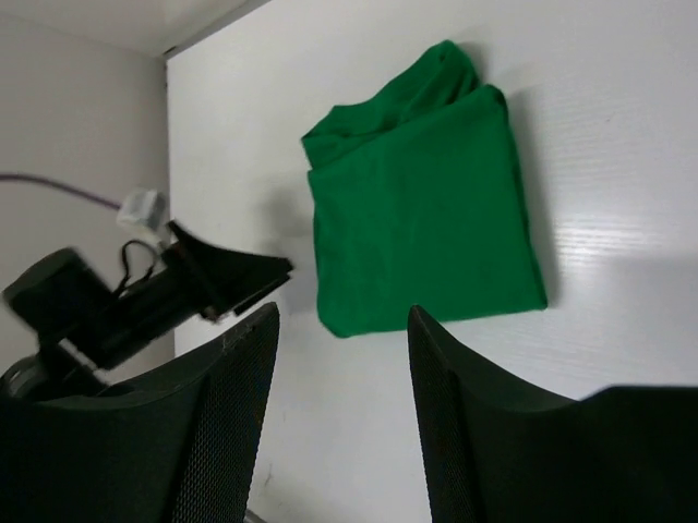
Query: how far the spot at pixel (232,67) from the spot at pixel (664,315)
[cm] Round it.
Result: 57
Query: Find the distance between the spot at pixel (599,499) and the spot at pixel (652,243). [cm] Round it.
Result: 30
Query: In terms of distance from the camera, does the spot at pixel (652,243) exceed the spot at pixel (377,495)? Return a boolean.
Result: false
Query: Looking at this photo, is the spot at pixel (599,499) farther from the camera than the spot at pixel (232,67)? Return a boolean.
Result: false
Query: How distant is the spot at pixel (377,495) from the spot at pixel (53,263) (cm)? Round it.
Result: 39
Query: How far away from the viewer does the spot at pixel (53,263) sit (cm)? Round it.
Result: 37
